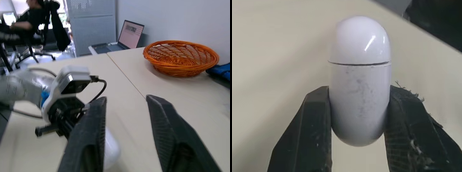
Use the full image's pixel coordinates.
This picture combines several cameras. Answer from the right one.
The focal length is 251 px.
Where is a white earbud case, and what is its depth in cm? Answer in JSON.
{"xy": [360, 86], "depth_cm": 7.5}
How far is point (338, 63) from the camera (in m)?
0.077
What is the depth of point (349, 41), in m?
0.076
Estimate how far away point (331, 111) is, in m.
0.082
